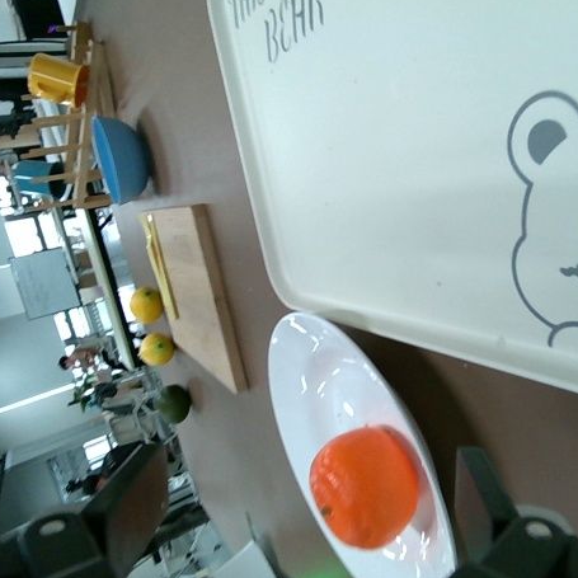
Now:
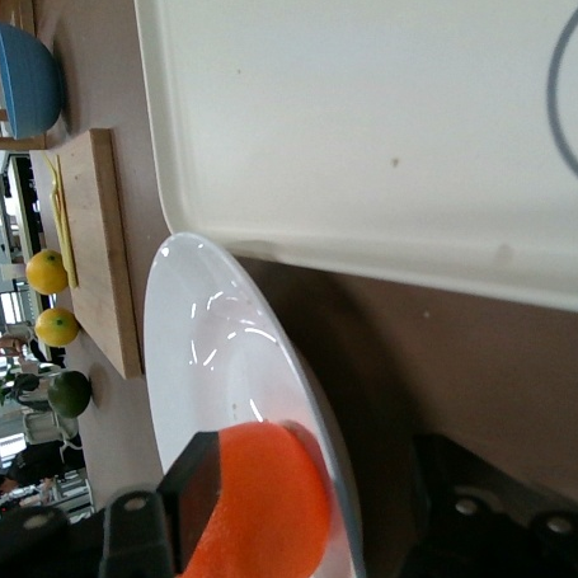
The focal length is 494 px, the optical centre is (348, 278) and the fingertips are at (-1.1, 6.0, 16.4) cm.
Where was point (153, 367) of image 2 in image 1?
[277, 392]
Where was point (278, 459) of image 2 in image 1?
[382, 449]
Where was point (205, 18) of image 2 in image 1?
[296, 160]
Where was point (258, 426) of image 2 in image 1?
[366, 429]
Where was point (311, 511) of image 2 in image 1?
[406, 479]
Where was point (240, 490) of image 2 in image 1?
[362, 469]
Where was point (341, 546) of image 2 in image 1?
[426, 501]
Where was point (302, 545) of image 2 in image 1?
[403, 501]
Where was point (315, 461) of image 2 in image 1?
[404, 449]
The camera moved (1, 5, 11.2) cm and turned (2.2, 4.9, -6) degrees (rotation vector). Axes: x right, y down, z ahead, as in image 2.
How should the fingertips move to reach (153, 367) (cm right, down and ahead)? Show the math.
In image 1: (277, 392)
Lens distortion: small
With the camera's turn undone = (277, 392) rotated by (-2.2, -4.9, 6) degrees = (219, 404)
Disparity in x = 219 - 153 = 66 px
Pixels from centre = 219 - 348 = -129 px
Depth = (focal length × move right - pixels from centre × move ahead) / disparity = (494 × 1 - (-129) × 11.2) / 66 = (494 - (-1444.8)) / 66 = 1938.8 / 66 = 29.4 cm
Right of the camera ≈ -11.8 cm
Down from the camera ≈ 5.3 cm
Offset = (right, down, depth) - fingertips = (-11.8, 5.3, 29.4) - (-1.1, 6.0, 16.4) = (-10.7, -0.7, 13.0) cm
Between the fingers? no
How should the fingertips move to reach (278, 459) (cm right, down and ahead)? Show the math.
In image 1: (382, 449)
Lens distortion: small
With the camera's turn undone = (382, 449) rotated by (-2.2, -4.9, 6) degrees = (321, 471)
Disparity in x = 321 - 278 = 43 px
Pixels from centre = 321 - 348 = -27 px
Depth = (focal length × move right - pixels from centre × move ahead) / disparity = (494 × 1 - (-27) × 11.2) / 43 = (494 - (-302.4)) / 43 = 796.4 / 43 = 18.5 cm
Right of the camera = (x - centre x) × depth / focal length = (278 - 348) × 18.5 / 494 = -2.6 cm
Down from the camera = (y - centre y) × depth / focal length = (459 - 278) × 18.5 / 494 = 6.8 cm
Offset = (right, down, depth) - fingertips = (-2.6, 6.8, 18.5) - (-1.1, 6.0, 16.4) = (-1.5, 0.8, 2.1) cm
Between the fingers? no
